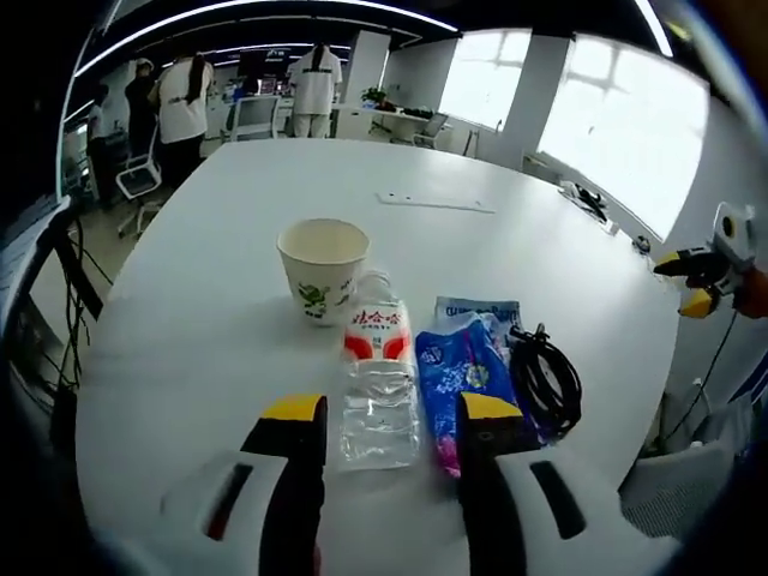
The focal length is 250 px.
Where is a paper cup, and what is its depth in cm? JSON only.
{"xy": [322, 268], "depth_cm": 17.5}
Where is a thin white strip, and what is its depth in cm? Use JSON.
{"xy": [435, 203], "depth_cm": 50.3}
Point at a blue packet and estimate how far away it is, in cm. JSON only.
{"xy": [463, 383], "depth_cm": 18.6}
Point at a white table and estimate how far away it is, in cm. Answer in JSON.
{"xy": [192, 348], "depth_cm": 17.3}
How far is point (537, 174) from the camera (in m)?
1.951
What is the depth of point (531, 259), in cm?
41.9
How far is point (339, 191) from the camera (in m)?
0.456
